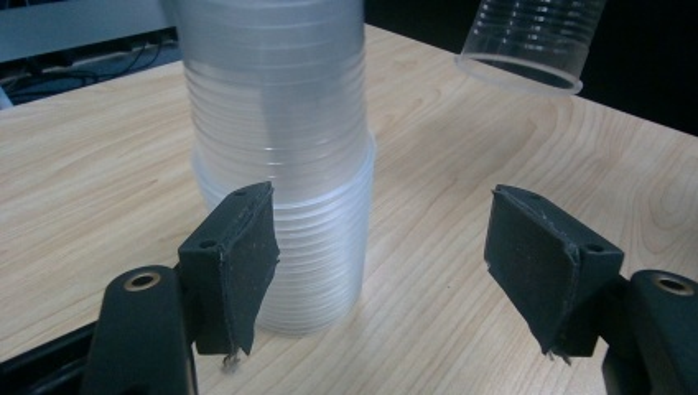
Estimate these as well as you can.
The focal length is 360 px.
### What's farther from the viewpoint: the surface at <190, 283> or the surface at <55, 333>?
I think the surface at <55, 333>.

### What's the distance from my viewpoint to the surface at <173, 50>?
I'd estimate 186.6 cm.

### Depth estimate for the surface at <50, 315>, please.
I'd say 18.2 cm.

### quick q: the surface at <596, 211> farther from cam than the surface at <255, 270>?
Yes

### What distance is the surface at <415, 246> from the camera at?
I'd estimate 22.5 cm.

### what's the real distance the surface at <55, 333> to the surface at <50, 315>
It comes to 1.3 cm.

